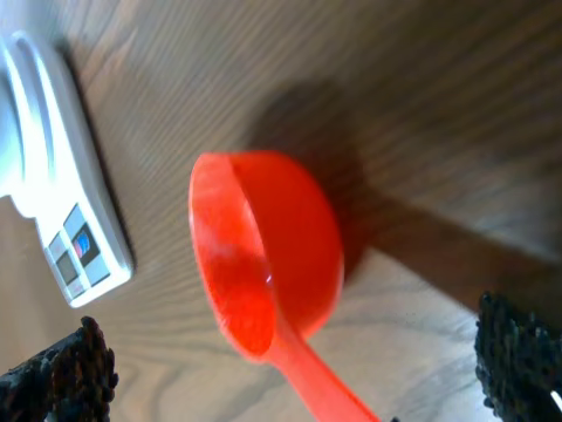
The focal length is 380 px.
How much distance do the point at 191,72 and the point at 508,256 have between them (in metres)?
0.145

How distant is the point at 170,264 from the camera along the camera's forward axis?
0.222 meters

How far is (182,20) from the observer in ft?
0.553

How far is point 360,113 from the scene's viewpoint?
0.113m

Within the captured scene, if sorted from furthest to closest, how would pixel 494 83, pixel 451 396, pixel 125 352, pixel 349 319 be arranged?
pixel 125 352, pixel 349 319, pixel 451 396, pixel 494 83

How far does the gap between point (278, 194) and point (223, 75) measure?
0.235 feet

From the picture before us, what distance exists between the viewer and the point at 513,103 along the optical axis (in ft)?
0.277

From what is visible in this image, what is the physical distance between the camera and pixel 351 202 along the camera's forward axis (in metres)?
0.122

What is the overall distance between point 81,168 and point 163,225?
8.6cm

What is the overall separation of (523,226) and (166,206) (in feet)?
0.567

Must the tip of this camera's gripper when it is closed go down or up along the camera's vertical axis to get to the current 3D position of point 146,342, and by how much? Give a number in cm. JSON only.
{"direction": "down", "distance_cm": 6.1}

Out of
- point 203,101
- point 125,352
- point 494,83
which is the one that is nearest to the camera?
point 494,83

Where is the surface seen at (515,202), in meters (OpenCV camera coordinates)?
(0.055, -0.002, 0.088)

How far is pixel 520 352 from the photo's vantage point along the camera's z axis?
75mm

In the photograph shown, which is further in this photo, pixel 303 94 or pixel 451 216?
pixel 303 94

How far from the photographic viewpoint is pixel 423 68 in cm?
9.8

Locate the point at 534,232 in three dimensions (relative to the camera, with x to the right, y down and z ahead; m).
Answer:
(0.059, 0.005, 0.086)

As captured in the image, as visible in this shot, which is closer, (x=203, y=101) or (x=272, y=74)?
(x=272, y=74)

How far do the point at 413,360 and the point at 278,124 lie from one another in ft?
0.298

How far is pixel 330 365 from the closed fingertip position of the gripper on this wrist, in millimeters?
56

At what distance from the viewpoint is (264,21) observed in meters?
0.134

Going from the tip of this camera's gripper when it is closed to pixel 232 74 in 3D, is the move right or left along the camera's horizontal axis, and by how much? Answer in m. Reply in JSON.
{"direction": "left", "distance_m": 0.020}

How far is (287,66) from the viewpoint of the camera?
13.0 centimetres

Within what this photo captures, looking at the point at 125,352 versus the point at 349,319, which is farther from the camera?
the point at 125,352

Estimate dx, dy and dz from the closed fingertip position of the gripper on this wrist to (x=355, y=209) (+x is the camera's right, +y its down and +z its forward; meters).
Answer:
(0.023, -0.035, 0.026)

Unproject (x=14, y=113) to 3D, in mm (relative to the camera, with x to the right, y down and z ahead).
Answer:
(-189, -69, 268)

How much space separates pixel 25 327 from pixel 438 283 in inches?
32.99
